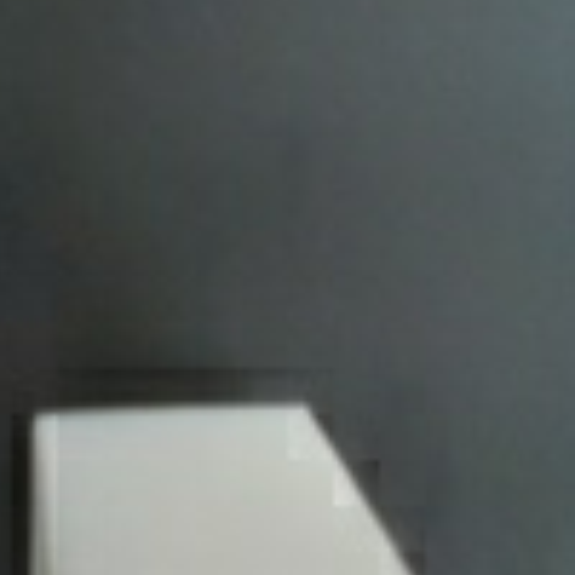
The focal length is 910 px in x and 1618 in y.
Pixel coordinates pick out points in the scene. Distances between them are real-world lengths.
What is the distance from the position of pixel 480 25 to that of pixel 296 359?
0.029m

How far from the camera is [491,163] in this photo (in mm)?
109

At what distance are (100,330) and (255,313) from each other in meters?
0.018

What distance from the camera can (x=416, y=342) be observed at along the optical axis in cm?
11.0

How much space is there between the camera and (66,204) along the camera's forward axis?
9.7 cm

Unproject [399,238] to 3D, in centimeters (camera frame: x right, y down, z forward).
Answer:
(1.3, -0.3, 10.7)

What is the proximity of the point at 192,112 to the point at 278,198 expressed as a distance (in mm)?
11

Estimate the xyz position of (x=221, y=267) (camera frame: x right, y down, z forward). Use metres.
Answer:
(-0.007, -0.001, 0.102)

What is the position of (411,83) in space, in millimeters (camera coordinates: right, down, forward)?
(13, -13, 105)

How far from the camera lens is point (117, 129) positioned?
97 mm

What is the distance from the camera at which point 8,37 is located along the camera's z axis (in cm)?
9.3

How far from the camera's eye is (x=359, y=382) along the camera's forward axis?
109mm

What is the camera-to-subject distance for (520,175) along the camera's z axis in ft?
0.362

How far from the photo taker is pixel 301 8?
10.0cm

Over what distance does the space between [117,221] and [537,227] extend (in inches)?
1.93

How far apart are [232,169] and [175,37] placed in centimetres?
1.0

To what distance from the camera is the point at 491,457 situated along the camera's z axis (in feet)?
0.376

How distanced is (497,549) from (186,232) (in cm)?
4.6
